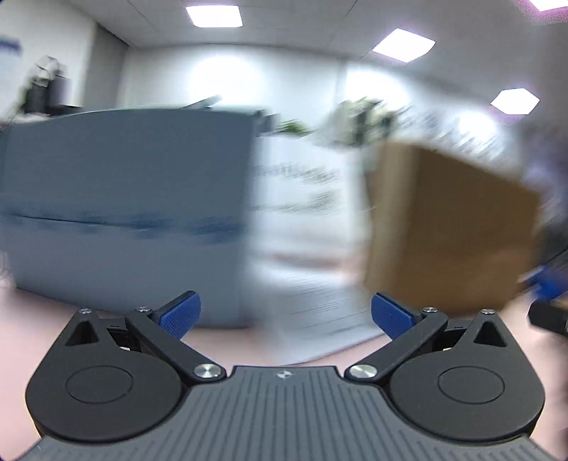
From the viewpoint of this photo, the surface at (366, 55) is 129.0 inches away.
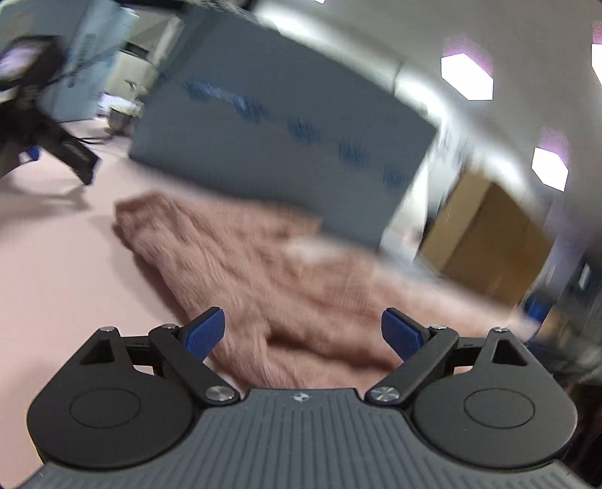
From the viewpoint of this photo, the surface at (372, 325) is 10.5 inches away.
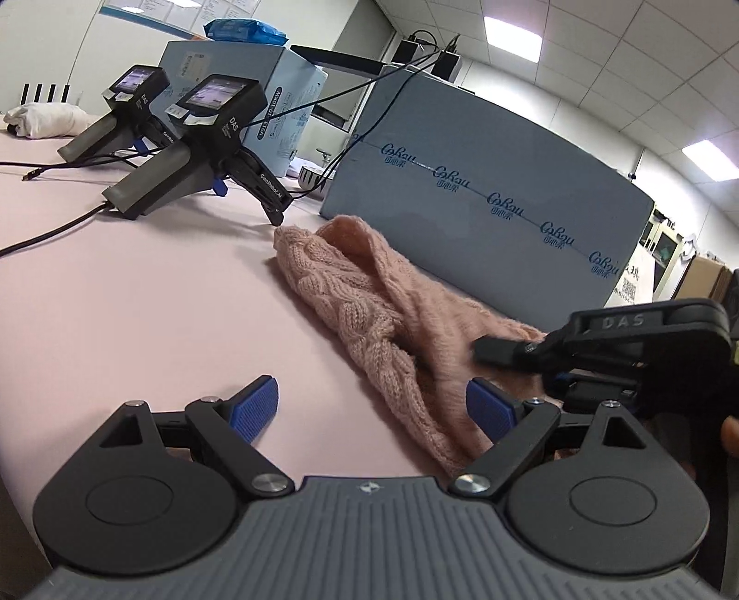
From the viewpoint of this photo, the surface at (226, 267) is 10.3 inches away.
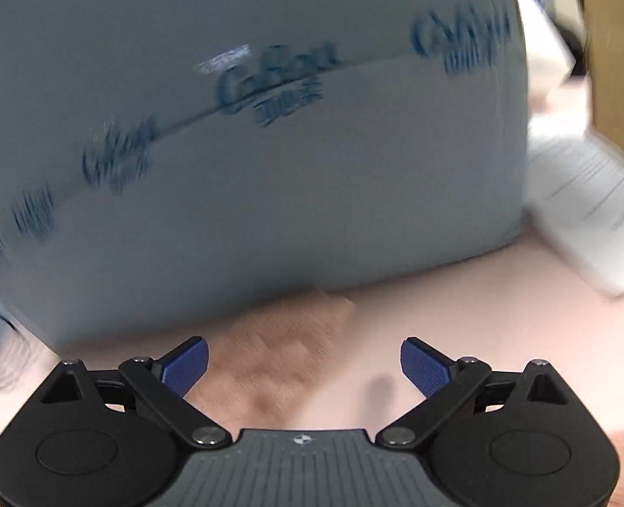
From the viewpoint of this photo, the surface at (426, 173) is 5.7 inches away.
